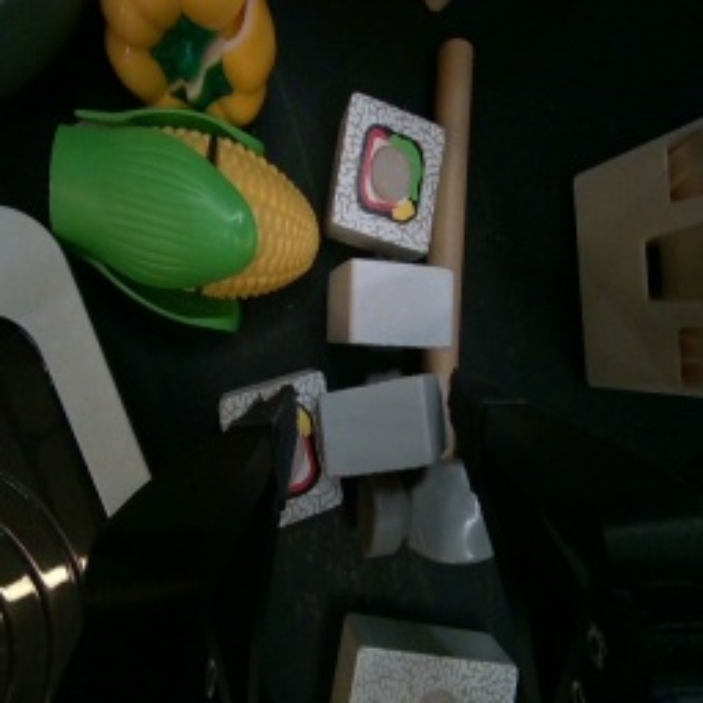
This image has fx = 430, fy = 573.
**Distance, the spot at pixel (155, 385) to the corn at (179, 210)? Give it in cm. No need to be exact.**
6 centimetres.

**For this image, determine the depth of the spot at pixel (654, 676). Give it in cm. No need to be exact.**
6 centimetres.

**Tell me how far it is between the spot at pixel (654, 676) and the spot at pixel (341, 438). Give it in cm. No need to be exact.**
9 centimetres.

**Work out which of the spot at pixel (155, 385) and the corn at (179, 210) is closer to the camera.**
The corn at (179, 210).

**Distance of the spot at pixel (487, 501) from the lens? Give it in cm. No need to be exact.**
12 centimetres.

